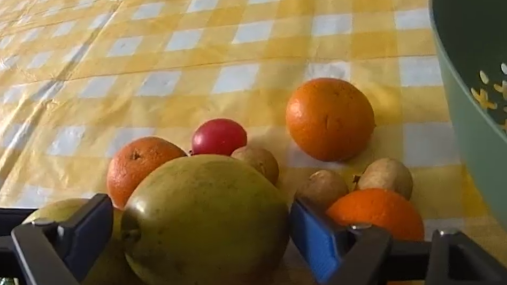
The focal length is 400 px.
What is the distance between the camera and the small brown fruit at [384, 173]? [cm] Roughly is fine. 16
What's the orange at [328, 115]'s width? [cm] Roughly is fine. 4
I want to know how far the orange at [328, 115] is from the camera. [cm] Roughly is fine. 18
